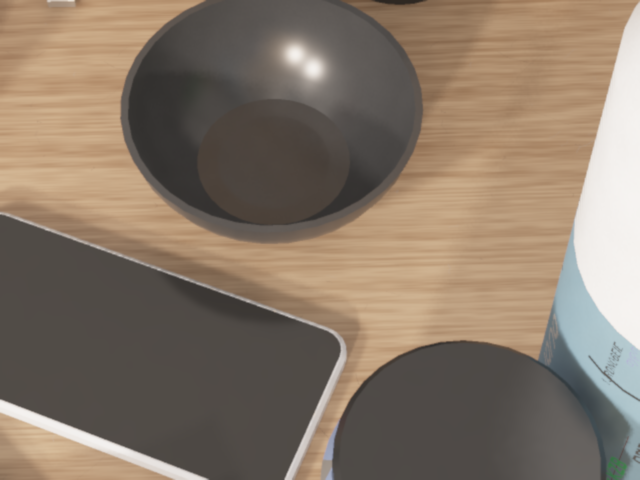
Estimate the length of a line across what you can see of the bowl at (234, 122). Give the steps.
True size ≈ 11.5 cm
Endpoints: (121, 122), (421, 122)
Size in the image = 421 − 121 = 300 px
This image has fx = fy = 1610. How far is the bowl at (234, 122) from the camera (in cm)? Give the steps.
Distance = focal length × true size ÷ size in the image = 1610 × 11.5 ÷ 300 = 61.7 cm
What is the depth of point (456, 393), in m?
0.467
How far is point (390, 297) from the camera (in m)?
0.627
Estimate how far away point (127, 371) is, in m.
0.600
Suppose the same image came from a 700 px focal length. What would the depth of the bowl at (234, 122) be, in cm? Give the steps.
Distance = focal length × true size ÷ size in the image = 700 × 11.5 ÷ 300 = 26.8 cm
